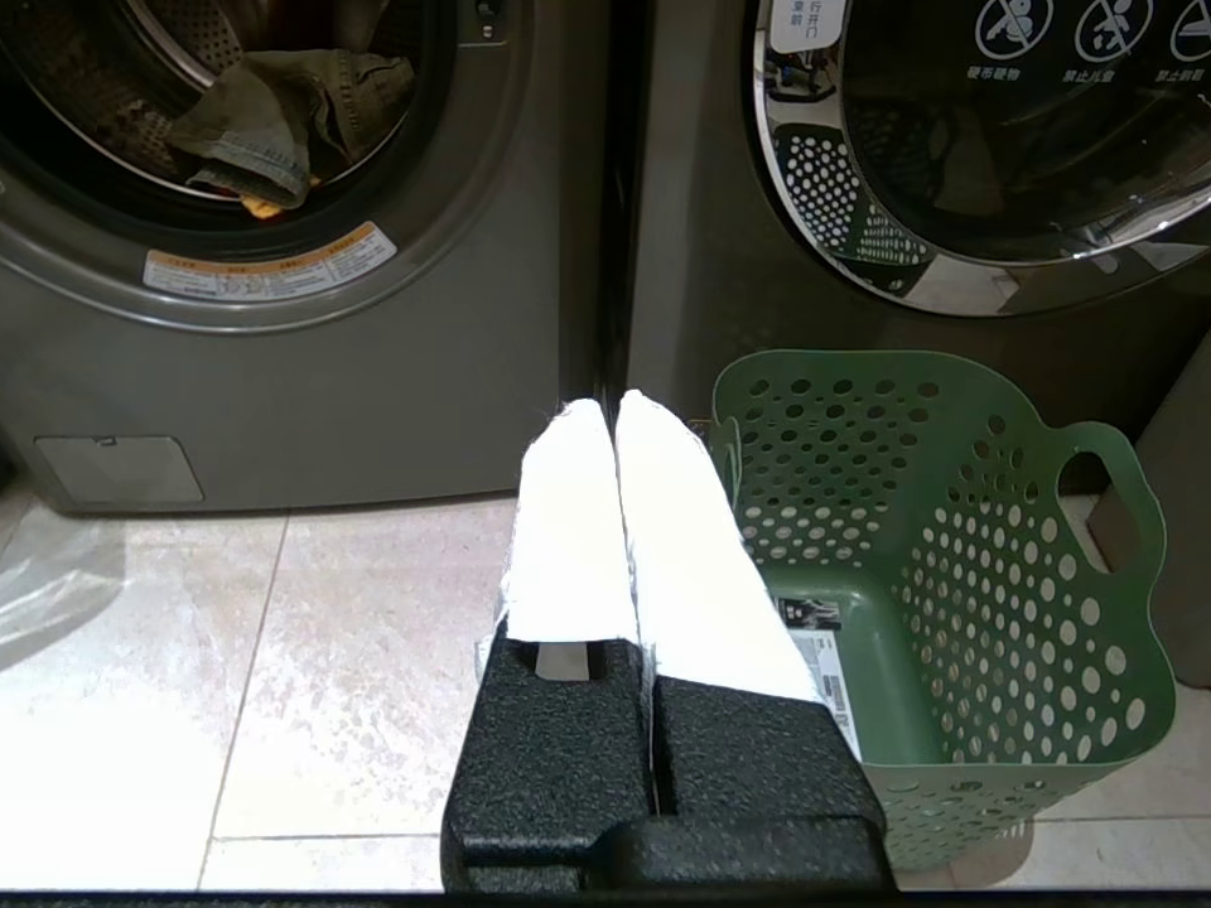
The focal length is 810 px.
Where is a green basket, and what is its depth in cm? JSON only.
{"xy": [945, 566], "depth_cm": 78.7}
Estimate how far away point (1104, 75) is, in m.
0.615
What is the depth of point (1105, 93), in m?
0.626
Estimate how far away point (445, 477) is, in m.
0.983
